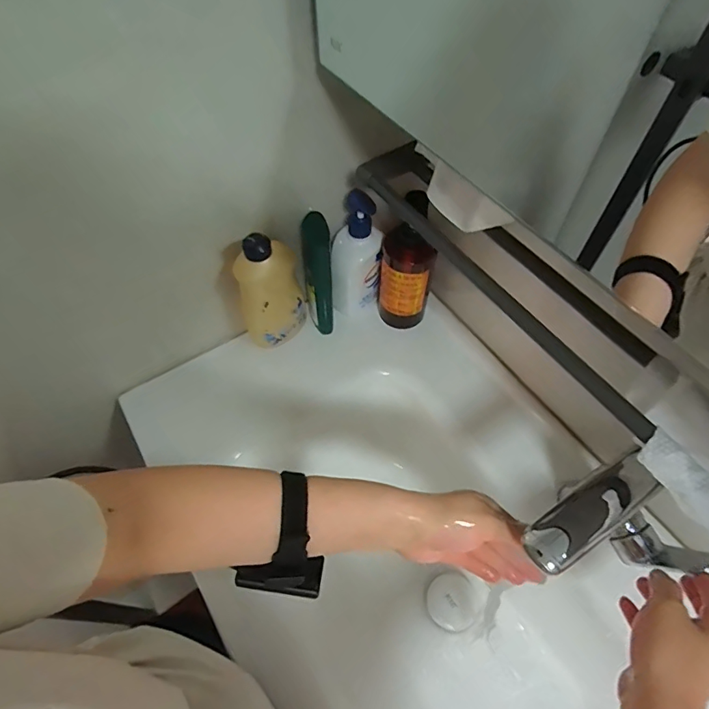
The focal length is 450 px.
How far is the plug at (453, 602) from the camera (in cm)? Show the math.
Edge pixels: (454, 570), (454, 633)
True size ≈ 8.3 cm
Apparent size = 633 - 570 = 63 px
Depth = focal length · true size / apparent size = 450 · 8.3 / 63 = 59.3 cm
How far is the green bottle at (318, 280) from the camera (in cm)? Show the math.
Edge pixels: (314, 211), (320, 333)
True size ≈ 16.8 cm
Apparent size = √((320 - 314)² + (333 - 211)²) = 122 px
Depth = focal length · true size / apparent size = 450 · 16.8 / 122 = 62.0 cm
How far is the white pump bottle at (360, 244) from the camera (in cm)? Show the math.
Edge pixels: (361, 189), (351, 316)
True size ≈ 17.6 cm
Apparent size = √((361 - 351)² + (316 - 189)²) = 127 px
Depth = focal length · true size / apparent size = 450 · 17.6 / 127 = 62.4 cm
